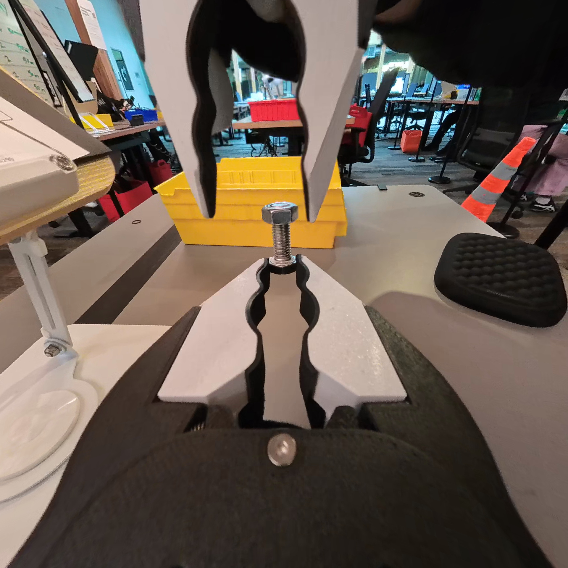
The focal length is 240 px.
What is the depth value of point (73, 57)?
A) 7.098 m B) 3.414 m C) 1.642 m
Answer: C
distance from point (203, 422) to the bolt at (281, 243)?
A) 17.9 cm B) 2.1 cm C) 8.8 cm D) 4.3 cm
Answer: C
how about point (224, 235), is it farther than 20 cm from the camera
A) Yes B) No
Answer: A
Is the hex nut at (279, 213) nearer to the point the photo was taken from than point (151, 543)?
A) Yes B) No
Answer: B
